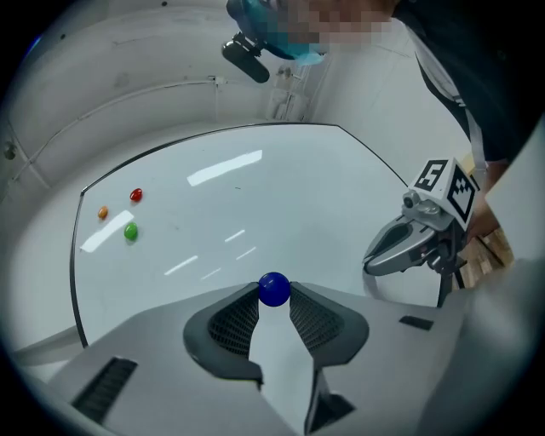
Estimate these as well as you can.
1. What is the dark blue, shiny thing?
A small ball.
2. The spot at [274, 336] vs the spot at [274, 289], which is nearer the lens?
The spot at [274, 289] is the nearer one.
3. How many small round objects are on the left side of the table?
There are three small round objects on the left side of the table.
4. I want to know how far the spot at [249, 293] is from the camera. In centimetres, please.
9.0 cm from the camera.
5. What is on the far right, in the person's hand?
It is a hand-held gripper.
